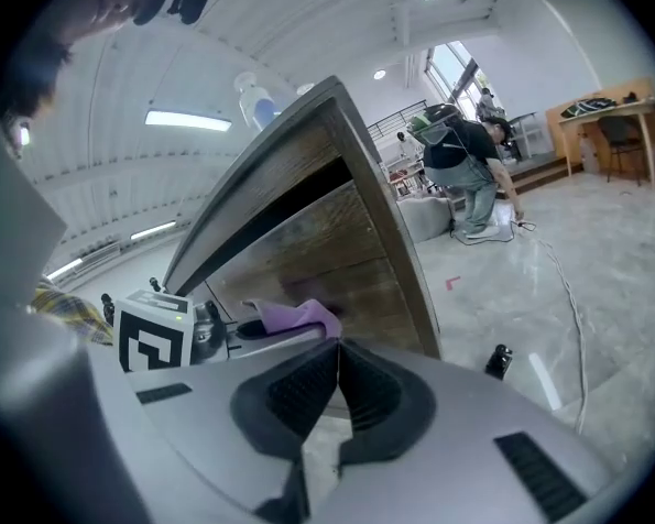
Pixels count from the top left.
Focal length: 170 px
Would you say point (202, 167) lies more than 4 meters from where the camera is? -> No.
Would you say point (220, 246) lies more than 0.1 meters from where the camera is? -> Yes.
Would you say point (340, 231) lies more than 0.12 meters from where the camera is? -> Yes.
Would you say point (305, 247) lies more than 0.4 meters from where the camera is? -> No.
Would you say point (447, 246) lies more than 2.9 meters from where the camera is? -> No.
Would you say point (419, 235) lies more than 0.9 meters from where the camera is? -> Yes.
